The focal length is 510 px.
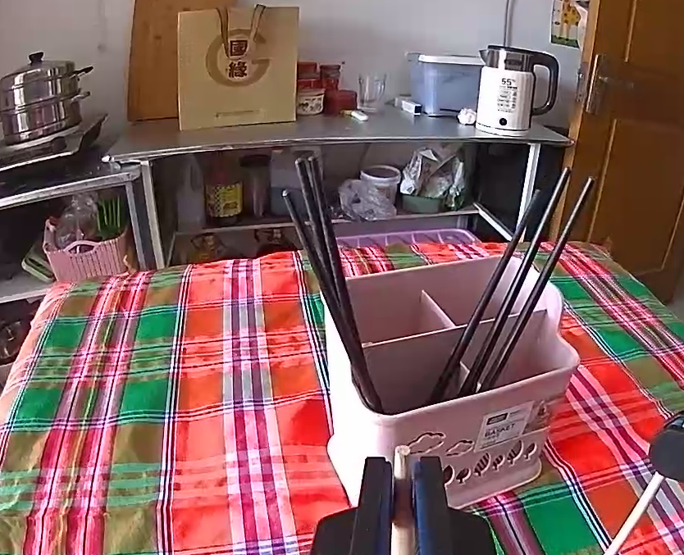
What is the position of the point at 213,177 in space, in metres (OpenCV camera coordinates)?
(-0.383, -0.300, 1.448)

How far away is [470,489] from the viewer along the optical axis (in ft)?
1.038

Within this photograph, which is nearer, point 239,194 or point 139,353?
point 139,353

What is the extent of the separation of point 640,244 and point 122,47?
1849 millimetres

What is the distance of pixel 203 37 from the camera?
1122 mm

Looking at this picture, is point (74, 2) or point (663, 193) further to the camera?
point (663, 193)

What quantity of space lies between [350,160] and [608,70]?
0.848 metres

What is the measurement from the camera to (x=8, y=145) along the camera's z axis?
106.2 cm

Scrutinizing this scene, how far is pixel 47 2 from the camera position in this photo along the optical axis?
3.874 ft

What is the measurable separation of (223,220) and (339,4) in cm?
75.6

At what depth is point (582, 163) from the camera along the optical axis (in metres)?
1.327

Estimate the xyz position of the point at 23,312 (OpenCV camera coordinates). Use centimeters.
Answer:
(-96.1, 7.2, 129.4)

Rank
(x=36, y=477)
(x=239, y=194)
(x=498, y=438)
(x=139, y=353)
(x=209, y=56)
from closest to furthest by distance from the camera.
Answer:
(x=498, y=438) → (x=36, y=477) → (x=139, y=353) → (x=209, y=56) → (x=239, y=194)

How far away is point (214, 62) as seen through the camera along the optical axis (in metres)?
1.168

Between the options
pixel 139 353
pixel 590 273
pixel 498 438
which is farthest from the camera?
pixel 590 273

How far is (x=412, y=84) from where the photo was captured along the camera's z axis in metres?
1.483

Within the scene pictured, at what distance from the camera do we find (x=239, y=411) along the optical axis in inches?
15.63

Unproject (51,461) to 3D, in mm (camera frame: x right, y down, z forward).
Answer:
(-239, 137, 338)

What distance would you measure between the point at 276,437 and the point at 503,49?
3.751 feet

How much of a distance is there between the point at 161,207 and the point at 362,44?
784mm

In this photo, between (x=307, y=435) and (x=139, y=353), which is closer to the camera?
(x=307, y=435)

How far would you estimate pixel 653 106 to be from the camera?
4.264 ft

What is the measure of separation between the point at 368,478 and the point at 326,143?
110.1 cm
